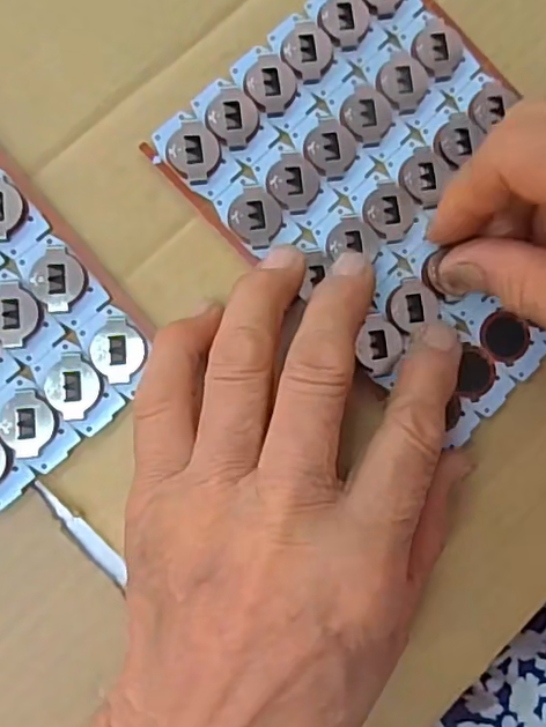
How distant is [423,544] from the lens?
20.8 cm

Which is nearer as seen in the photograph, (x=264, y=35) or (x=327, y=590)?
(x=327, y=590)

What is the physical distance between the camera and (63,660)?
22.4cm

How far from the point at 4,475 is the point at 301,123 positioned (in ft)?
0.502

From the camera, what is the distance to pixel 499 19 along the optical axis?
24.8 cm

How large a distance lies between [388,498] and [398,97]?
0.141 meters

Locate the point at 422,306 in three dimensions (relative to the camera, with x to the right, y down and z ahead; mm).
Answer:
(52, -20, 231)

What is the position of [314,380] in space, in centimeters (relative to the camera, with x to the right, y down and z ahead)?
(1.1, 0.5, 18.4)

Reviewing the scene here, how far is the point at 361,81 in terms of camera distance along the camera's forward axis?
9.39 inches

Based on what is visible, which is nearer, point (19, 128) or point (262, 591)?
point (262, 591)

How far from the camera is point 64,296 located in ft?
0.734

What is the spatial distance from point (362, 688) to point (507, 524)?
8.3cm

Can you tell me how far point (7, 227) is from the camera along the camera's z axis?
8.87 inches

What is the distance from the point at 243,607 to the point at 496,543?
0.341 feet

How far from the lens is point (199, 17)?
0.792 feet

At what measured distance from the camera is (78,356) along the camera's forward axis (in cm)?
22.5

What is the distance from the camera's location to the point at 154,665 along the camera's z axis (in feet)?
0.611

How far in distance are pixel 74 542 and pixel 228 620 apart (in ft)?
0.245

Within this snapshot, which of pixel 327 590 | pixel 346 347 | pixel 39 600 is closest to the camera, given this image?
pixel 327 590

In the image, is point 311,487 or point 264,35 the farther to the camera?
point 264,35

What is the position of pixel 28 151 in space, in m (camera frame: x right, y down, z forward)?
(-0.082, -0.071, 0.232)

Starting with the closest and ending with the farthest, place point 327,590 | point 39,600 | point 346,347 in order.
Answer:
point 327,590 → point 346,347 → point 39,600

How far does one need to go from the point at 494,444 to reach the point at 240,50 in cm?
16.5
